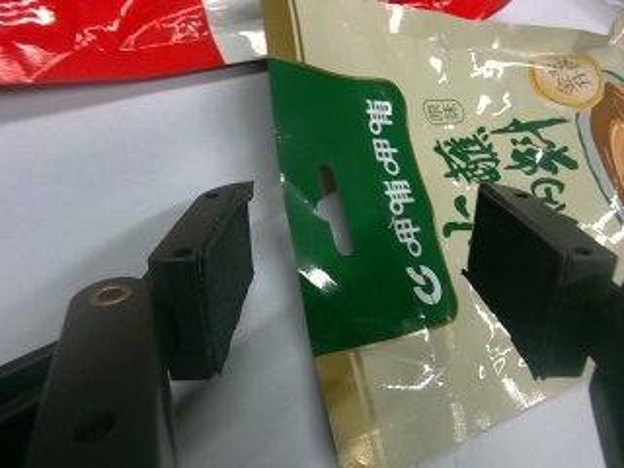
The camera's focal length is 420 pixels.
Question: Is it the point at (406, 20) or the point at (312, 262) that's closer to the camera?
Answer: the point at (312, 262)

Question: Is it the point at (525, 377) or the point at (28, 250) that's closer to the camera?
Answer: the point at (28, 250)

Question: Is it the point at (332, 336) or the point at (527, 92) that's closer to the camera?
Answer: the point at (332, 336)

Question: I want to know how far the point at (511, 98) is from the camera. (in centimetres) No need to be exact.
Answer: 15 cm

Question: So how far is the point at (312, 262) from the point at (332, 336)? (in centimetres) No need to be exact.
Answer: 2 cm

